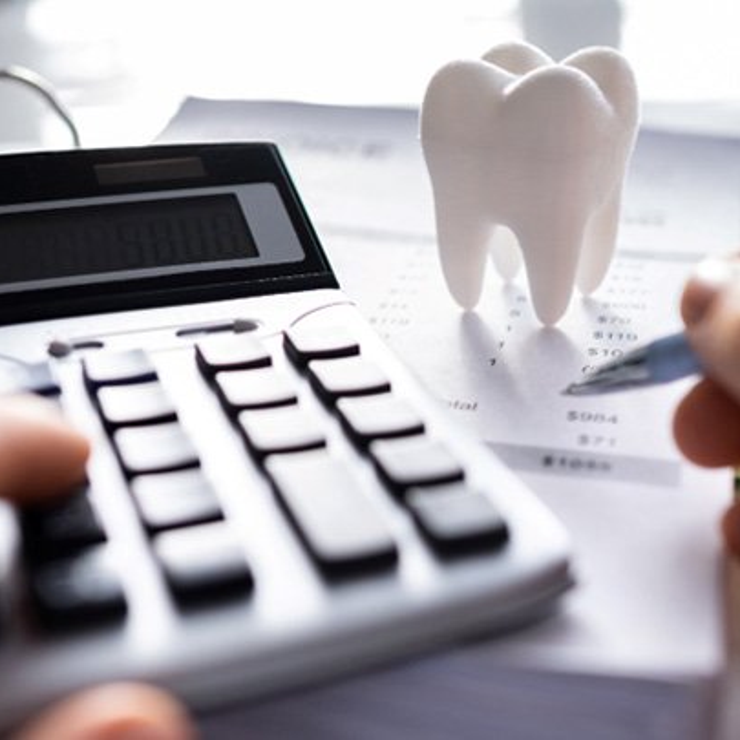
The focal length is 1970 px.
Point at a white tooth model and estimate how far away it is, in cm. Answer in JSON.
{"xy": [530, 167], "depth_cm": 34.9}
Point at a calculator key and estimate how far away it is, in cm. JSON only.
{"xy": [333, 512], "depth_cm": 27.9}
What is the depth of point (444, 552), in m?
0.27
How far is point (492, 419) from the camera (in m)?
0.34
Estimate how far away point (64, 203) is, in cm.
36.4
